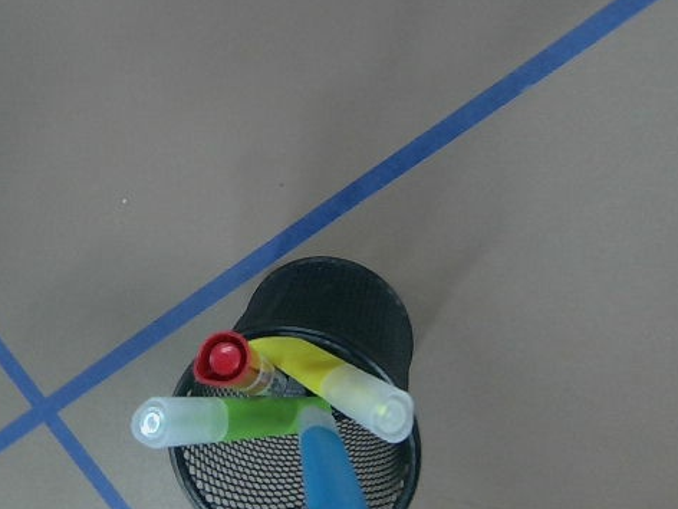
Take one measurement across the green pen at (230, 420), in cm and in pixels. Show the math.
Actual size ≈ 1.2 cm
Edges: (230, 399), (230, 440)
Apparent size = 440 - 399 = 41 px
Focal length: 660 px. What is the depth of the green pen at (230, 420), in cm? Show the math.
Distance from the camera = focal length × actual size / apparent size = 660 × 1.2 / 41 = 19.3 cm
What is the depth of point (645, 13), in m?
0.287
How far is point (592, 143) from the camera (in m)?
0.299
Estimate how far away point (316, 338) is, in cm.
24.0
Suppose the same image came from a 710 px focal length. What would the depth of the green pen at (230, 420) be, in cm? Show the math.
Distance from the camera = focal length × actual size / apparent size = 710 × 1.2 / 41 = 20.8 cm
